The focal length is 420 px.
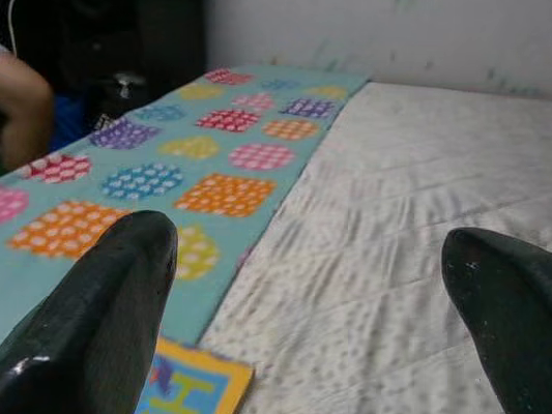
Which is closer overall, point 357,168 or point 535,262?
point 535,262

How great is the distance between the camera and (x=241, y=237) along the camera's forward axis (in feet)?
1.97

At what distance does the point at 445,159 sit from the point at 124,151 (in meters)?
0.65

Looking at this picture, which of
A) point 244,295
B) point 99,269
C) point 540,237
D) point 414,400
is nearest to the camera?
point 99,269

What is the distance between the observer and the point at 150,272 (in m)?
0.08

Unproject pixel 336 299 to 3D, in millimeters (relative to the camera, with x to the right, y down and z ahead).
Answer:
(70, 109, 488)

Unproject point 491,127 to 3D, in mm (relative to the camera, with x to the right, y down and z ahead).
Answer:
(524, -193, 1011)

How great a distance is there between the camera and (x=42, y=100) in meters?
1.10

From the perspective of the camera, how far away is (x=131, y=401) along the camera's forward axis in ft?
0.25

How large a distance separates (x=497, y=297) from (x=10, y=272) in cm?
58.7

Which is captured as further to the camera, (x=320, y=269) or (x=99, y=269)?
(x=320, y=269)

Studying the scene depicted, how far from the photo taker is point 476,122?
1049mm

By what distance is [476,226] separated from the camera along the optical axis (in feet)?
2.06

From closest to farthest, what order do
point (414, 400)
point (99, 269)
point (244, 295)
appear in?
point (99, 269)
point (414, 400)
point (244, 295)

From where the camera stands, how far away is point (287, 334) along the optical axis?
443 millimetres

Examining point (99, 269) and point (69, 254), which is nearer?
point (99, 269)

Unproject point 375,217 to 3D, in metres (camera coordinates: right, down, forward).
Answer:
(0.153, 0.017, 0.646)

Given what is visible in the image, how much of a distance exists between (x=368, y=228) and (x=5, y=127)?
39.97 inches

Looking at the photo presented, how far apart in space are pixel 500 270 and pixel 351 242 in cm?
51.8

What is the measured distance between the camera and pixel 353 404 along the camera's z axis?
1.211 ft

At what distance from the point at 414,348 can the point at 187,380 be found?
0.742ft

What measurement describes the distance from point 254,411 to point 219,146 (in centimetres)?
61.6

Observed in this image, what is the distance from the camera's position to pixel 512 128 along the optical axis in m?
1.01
